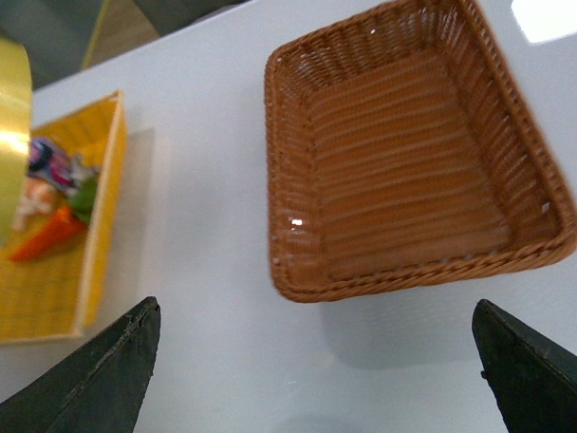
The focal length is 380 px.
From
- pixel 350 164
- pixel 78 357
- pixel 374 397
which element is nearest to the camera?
pixel 78 357

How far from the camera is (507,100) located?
340 millimetres

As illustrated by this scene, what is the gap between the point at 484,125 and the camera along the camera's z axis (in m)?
0.379

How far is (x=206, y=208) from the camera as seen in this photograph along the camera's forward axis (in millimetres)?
505

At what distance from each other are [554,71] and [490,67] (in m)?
0.112

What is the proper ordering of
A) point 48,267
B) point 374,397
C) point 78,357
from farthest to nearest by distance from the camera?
1. point 48,267
2. point 374,397
3. point 78,357

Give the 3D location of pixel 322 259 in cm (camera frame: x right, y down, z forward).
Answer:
(3.5, 4.5, 39.4)

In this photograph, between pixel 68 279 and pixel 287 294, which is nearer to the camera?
pixel 287 294

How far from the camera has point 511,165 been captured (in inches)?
13.19

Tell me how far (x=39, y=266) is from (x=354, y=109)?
505 mm

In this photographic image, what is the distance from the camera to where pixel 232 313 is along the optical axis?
1.360 ft

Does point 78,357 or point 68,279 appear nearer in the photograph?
point 78,357

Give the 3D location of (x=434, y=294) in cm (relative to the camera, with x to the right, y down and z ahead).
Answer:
(13.5, 7.3, 34.8)

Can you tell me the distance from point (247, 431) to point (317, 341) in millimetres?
108

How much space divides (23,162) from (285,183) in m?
0.259

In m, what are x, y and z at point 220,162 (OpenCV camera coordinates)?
(-0.096, -0.076, 0.535)

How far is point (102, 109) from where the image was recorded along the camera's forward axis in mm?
617

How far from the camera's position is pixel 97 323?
18.59 inches

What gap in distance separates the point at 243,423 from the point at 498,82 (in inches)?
15.88

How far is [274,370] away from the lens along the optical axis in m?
0.370

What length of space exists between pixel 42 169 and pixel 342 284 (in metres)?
0.504

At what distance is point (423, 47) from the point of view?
0.473 m

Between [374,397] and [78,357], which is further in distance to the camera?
[374,397]
